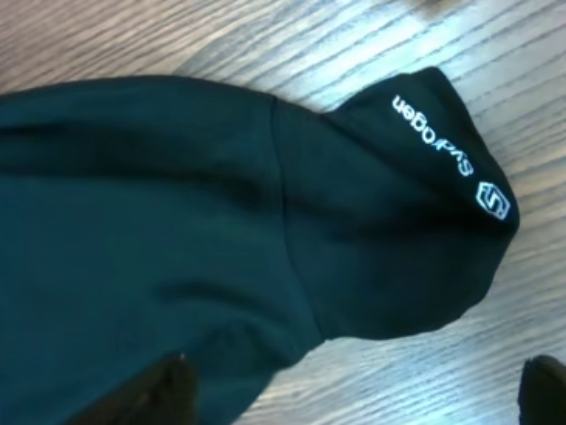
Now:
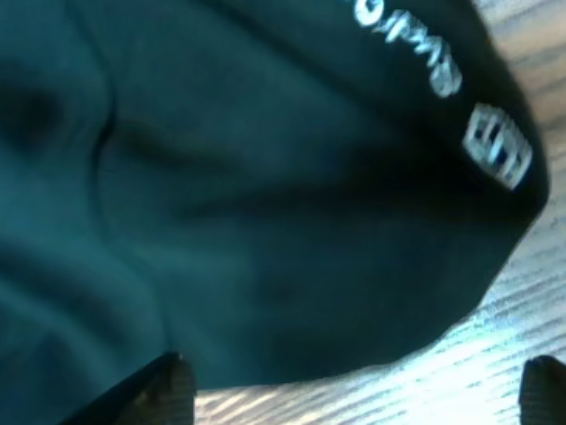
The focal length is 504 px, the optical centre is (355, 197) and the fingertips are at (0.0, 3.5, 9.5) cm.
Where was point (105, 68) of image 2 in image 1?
[281, 166]
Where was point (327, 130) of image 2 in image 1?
[399, 194]
